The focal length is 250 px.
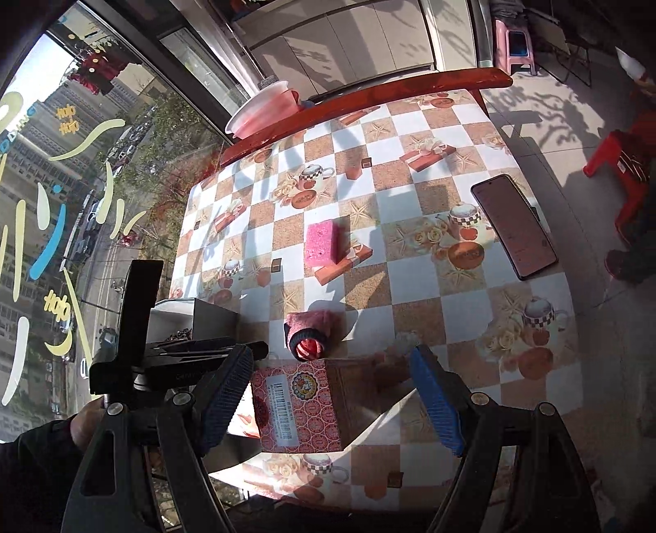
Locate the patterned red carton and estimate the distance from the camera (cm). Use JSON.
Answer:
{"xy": [299, 406], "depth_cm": 18.1}

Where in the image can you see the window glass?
[61,164]

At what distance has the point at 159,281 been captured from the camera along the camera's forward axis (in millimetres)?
168

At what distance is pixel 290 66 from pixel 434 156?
1463 mm

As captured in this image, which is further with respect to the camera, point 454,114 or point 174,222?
point 174,222

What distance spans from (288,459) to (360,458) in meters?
0.113

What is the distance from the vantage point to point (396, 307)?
0.328 meters

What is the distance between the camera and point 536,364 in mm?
225

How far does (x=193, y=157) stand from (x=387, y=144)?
34.91 inches

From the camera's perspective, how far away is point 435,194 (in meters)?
0.354

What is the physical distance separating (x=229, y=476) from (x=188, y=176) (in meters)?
1.009

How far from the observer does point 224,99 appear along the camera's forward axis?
1.302 metres

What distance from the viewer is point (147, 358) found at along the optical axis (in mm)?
152

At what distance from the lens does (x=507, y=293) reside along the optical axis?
0.889 ft

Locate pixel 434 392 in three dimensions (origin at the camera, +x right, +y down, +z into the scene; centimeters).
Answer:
(4.1, 4.4, 8.7)

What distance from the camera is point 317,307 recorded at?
1.229ft

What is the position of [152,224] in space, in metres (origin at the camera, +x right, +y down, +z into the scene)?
(-0.567, -0.179, 0.648)

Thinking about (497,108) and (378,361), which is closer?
(378,361)

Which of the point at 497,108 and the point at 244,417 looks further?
the point at 497,108
